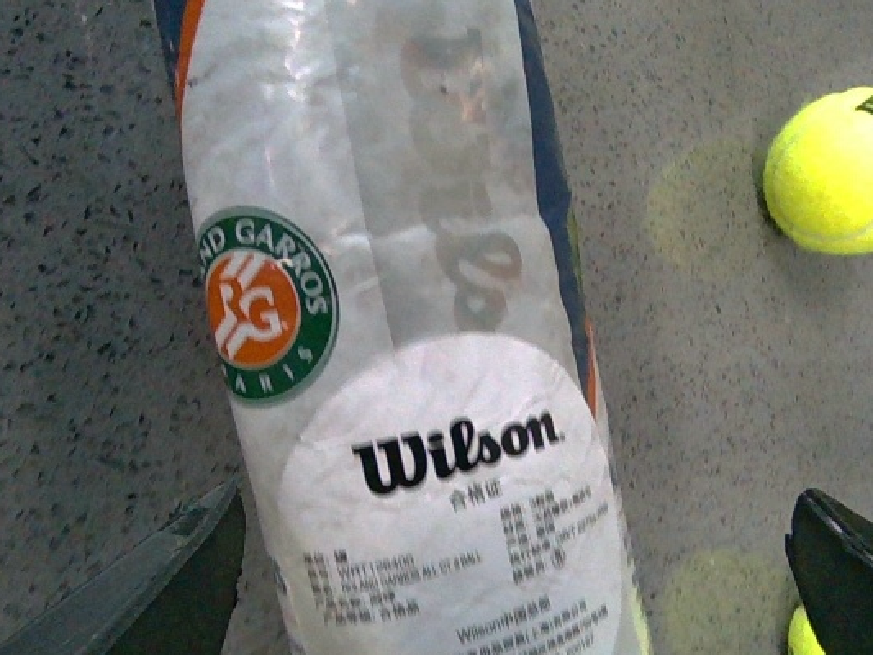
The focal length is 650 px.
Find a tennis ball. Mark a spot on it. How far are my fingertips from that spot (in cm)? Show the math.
Where the fingertips would meet: at (505, 504), depth ~ 10.0 cm
Tennis ball: at (855, 171), depth ~ 24.4 cm
Ahead = object depth - fingertip depth = 24.4 - 10.0 = 14.4 cm
Right of the fingertips ~ 14.4 cm
Down from the fingertips ~ -9.3 cm
Total distance = sqrt(ahead**2 + right**2 + down**2) = sqrt(14.4**2 + 14.4**2 + (-9.3)**2) = 22.4 cm
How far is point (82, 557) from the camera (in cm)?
13.2
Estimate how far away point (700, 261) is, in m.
0.261
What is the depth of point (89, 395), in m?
0.135
